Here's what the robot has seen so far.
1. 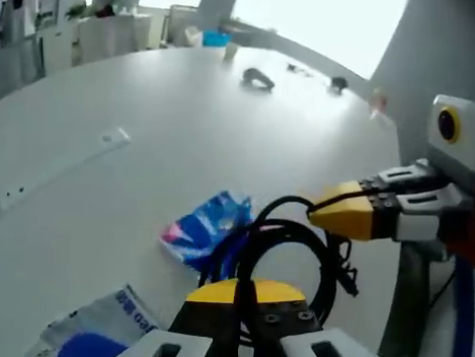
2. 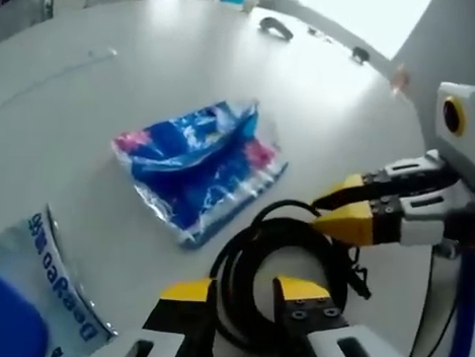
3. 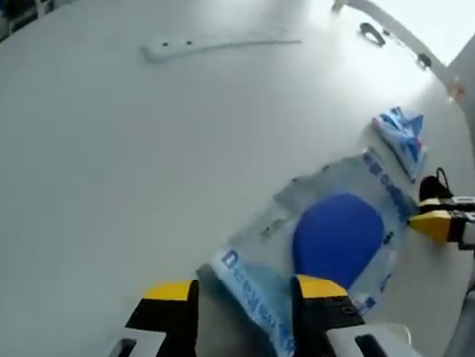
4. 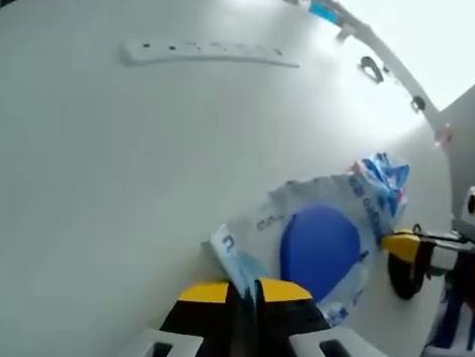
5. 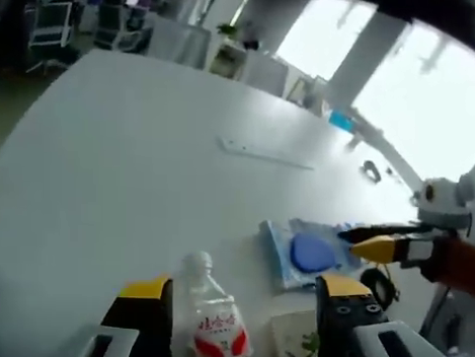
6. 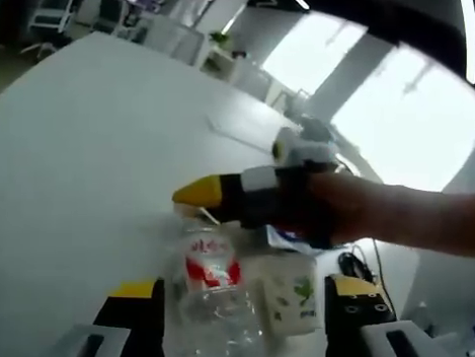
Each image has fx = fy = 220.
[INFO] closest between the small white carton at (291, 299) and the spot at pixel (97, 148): the small white carton at (291, 299)
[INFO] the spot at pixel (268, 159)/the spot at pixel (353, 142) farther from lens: the spot at pixel (353, 142)
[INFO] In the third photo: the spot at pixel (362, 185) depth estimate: 19 cm
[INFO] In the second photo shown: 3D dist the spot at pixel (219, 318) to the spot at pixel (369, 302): 15 cm
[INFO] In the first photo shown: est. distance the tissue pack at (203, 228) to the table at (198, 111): 33 cm
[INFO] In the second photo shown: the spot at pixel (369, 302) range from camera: 15 cm
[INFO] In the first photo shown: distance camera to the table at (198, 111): 51 cm
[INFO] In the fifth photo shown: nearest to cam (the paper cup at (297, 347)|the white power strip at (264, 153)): the paper cup
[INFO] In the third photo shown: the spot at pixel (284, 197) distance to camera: 16 cm
